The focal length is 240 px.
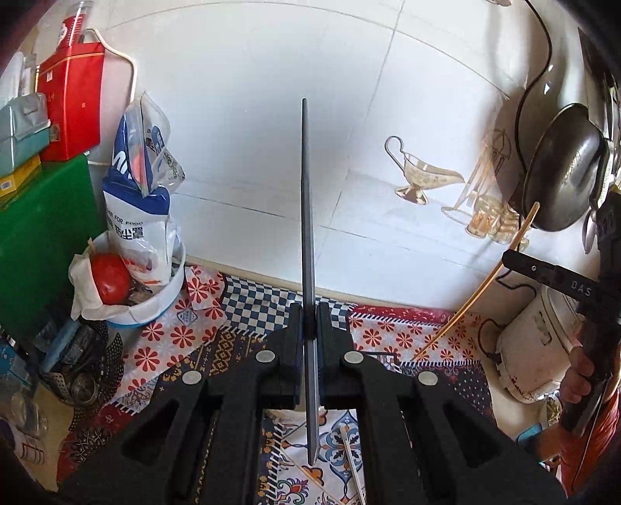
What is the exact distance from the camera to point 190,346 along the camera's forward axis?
0.321m

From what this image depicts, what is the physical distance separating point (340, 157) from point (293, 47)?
155 millimetres

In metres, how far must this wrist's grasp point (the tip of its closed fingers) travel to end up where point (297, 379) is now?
0.058

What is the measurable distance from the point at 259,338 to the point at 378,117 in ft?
1.213

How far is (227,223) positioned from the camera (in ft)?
1.188

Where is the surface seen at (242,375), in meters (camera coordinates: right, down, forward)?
(-0.023, 0.042, 0.069)

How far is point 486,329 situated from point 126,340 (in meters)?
0.756

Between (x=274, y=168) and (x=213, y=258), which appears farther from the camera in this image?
(x=213, y=258)

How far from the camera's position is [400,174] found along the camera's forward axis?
0.963ft

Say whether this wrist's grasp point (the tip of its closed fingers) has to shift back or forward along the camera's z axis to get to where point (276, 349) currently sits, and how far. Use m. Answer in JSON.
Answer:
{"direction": "back", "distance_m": 0.044}

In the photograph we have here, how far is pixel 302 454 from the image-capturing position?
23.9 cm

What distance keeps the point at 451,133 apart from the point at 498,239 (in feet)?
0.741

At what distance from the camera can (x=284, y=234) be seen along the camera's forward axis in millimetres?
369

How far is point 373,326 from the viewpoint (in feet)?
1.465

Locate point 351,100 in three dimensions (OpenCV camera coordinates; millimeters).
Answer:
(48, -177, 240)

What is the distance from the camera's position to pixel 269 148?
286 millimetres

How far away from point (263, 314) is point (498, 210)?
1.471 feet

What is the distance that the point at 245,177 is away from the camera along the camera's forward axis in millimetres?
313

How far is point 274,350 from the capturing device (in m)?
0.087

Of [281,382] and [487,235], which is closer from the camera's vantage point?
[281,382]

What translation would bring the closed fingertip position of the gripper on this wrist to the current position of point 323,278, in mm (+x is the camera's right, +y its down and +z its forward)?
(22, 15, 289)

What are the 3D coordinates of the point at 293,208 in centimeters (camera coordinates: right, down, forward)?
(-2.5, -6.1, 33.9)

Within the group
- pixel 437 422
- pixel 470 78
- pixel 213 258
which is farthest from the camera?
pixel 213 258

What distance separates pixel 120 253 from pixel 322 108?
321 mm

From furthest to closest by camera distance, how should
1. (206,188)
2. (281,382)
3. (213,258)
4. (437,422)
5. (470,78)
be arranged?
(213,258) → (206,188) → (470,78) → (281,382) → (437,422)

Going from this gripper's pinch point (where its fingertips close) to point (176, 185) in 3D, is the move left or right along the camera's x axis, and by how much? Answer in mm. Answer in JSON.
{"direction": "left", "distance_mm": 154}
